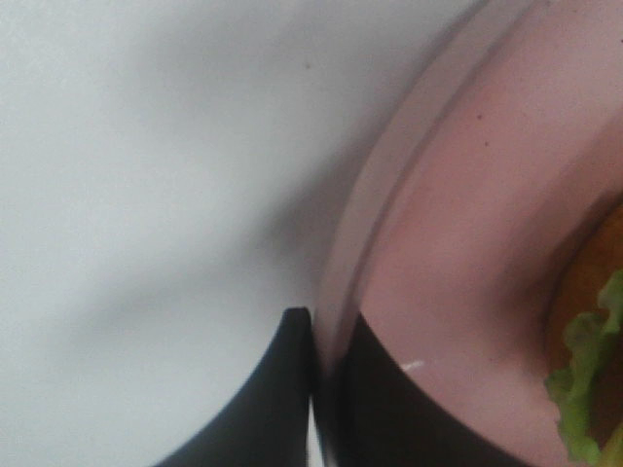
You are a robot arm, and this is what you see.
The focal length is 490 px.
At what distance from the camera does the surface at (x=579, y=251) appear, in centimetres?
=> It's roughly 13.1 centimetres from the lens.
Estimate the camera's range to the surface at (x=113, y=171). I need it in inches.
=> It's roughly 5.0 inches from the lens.
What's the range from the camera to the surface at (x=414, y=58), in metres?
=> About 0.130 metres from the camera.
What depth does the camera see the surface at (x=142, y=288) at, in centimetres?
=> Around 14.1 centimetres.
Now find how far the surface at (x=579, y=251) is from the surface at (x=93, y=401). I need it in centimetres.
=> They're about 14.9 centimetres apart.
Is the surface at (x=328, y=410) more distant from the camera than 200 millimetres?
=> No
